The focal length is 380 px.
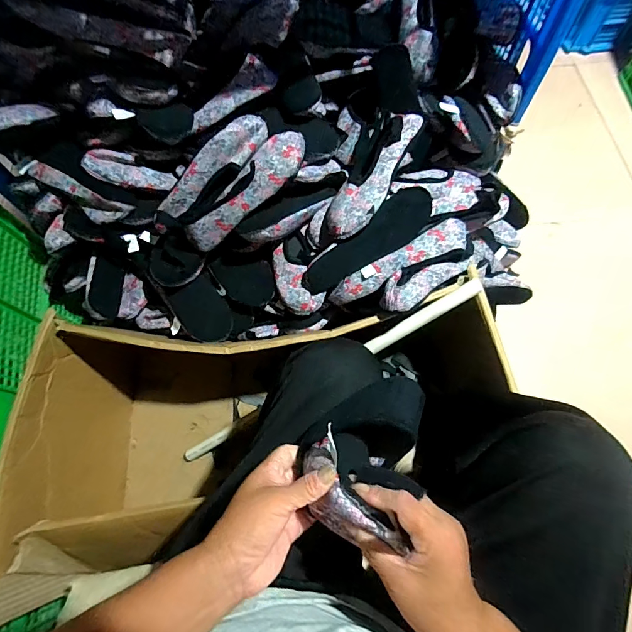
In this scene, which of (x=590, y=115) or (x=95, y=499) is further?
(x=590, y=115)

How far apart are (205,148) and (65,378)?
1.553 feet

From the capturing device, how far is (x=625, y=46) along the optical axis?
51.94 inches

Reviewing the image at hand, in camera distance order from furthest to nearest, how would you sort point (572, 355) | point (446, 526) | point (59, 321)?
point (572, 355), point (59, 321), point (446, 526)

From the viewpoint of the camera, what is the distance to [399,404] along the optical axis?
0.402 meters

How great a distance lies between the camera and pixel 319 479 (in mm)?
320

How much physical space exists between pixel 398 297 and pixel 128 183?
50.6 centimetres

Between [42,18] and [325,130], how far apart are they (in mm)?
477

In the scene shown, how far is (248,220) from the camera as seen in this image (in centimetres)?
66.9

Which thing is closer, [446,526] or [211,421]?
[446,526]

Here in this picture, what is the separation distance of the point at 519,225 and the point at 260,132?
669mm

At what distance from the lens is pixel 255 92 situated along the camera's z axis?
0.673m

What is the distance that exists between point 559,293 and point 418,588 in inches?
57.17

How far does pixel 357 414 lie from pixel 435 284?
0.996 ft

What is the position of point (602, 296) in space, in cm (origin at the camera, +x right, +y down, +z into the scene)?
(98.1, -6.8, 128.4)

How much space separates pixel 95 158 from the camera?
645 millimetres

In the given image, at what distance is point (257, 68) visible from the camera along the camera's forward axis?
669 millimetres

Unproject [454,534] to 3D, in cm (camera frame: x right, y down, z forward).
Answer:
(10.9, 17.3, 29.6)

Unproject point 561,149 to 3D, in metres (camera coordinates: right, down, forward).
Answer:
(0.892, -0.606, 1.363)

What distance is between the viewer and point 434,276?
2.004 ft

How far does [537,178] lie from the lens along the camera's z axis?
1.447m

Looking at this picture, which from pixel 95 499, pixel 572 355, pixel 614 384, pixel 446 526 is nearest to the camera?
pixel 446 526

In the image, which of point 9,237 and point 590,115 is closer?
point 9,237
